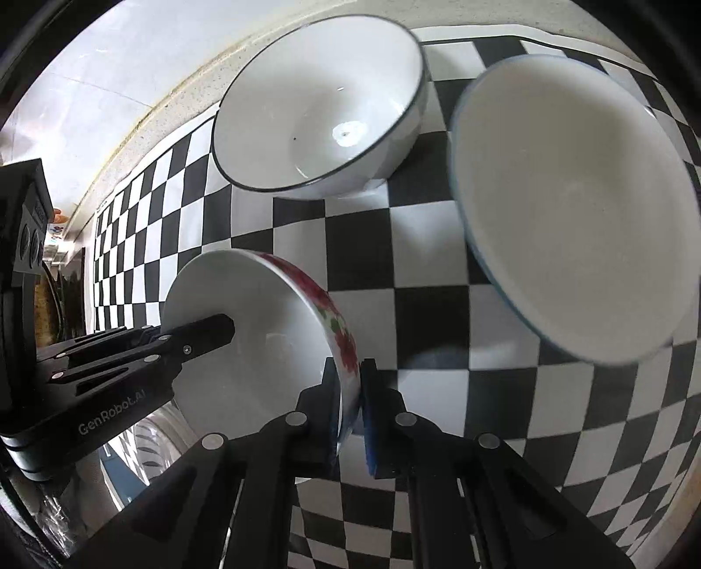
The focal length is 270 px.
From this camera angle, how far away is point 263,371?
146 mm

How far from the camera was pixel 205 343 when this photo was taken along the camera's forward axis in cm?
12.0

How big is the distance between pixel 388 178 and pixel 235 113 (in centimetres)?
9.6

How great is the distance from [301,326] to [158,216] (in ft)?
0.719

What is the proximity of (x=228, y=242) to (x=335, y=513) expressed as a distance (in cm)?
23.3

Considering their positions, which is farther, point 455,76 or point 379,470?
point 455,76

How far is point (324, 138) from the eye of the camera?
0.488 ft

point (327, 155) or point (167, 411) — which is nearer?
point (327, 155)

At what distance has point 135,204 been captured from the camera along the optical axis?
24.9 centimetres

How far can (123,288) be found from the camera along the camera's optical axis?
10.42 inches

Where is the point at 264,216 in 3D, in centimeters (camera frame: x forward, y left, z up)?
(17.1, 5.9, 5.4)

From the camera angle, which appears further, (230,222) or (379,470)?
(230,222)

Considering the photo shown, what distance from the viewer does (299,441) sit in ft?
0.222

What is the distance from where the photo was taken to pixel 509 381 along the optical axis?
124mm

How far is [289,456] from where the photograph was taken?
2.42 inches

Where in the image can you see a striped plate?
[149,442]

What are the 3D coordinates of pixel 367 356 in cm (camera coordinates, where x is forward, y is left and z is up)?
(15.0, -0.9, -3.4)

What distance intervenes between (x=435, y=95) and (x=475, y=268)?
11.0 centimetres
